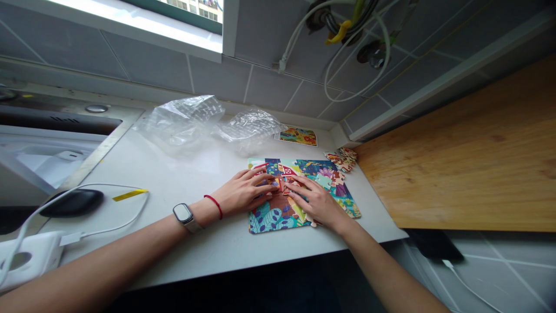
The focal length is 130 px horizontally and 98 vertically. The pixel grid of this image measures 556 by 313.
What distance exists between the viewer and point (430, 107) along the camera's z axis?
1.246 feet

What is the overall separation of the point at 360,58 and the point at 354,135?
297 millimetres

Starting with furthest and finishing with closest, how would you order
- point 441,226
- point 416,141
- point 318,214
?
1. point 416,141
2. point 441,226
3. point 318,214

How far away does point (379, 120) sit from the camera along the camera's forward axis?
444mm

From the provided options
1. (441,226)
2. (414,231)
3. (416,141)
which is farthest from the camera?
(414,231)

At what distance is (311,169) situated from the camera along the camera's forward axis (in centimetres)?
43.8

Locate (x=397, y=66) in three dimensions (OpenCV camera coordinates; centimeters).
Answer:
(34.8, -31.8, 37.7)

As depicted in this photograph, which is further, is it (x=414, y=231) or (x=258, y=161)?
(x=414, y=231)

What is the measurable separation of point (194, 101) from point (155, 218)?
315mm

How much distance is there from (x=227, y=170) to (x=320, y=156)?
1.066ft

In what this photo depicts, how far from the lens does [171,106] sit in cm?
30.2

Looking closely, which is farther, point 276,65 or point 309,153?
point 309,153

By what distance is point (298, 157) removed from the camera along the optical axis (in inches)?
17.93

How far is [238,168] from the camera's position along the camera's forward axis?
1.171ft

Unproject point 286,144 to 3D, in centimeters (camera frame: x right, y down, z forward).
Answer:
(4.3, -3.8, 48.1)

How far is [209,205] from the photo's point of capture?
0.24 metres

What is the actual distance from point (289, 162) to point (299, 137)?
15.9 centimetres

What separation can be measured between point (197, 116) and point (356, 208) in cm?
53.0

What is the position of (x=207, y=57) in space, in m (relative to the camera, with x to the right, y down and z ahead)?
(-0.157, -0.297, 0.317)

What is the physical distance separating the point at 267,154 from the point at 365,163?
38.0cm

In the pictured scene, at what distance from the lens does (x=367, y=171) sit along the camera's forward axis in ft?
1.63

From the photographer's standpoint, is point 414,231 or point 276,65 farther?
point 414,231

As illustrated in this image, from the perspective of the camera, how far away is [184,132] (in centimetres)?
33.5
